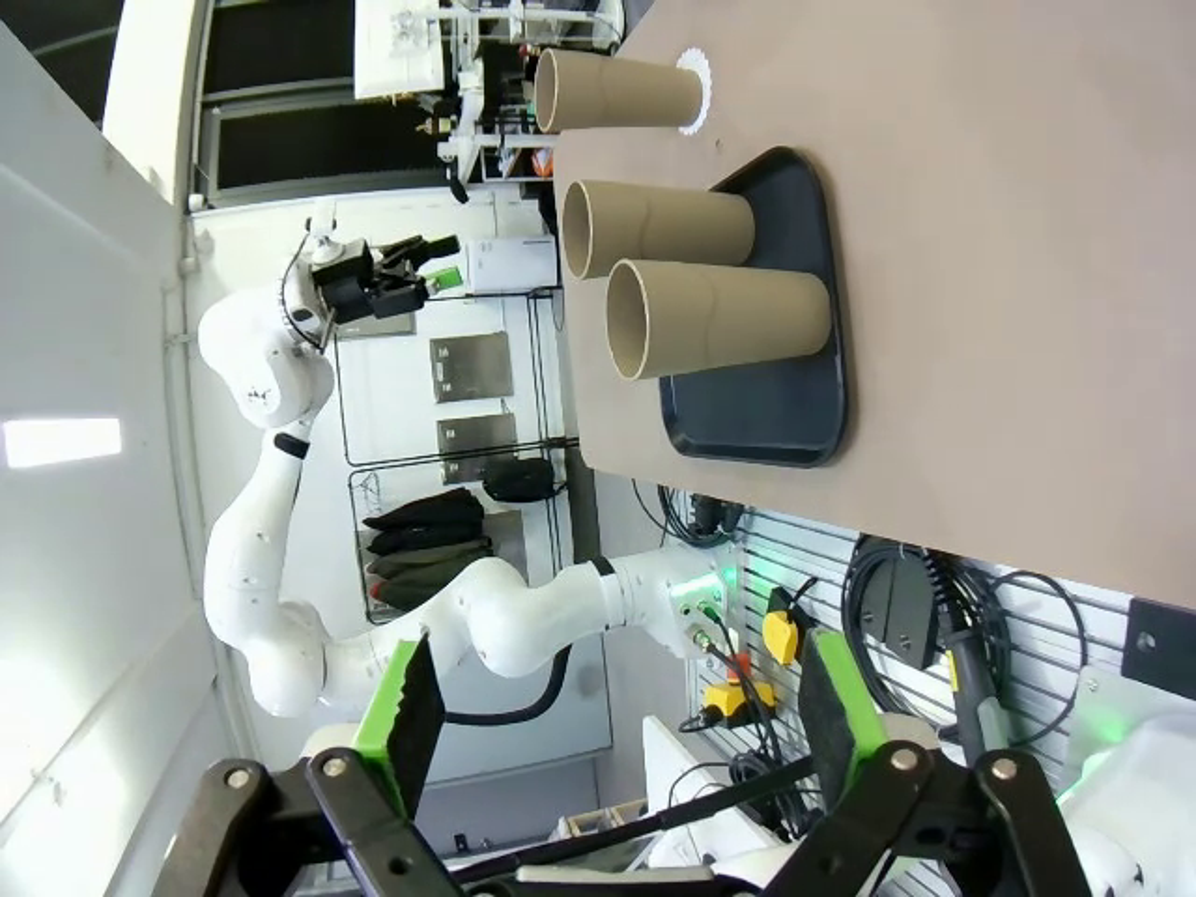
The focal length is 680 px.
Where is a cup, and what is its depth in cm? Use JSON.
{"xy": [679, 318], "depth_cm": 43.6}
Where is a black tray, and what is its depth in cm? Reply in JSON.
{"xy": [770, 412], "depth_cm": 59.3}
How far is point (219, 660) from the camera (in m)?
3.619
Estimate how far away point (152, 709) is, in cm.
250.9
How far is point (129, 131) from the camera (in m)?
3.154
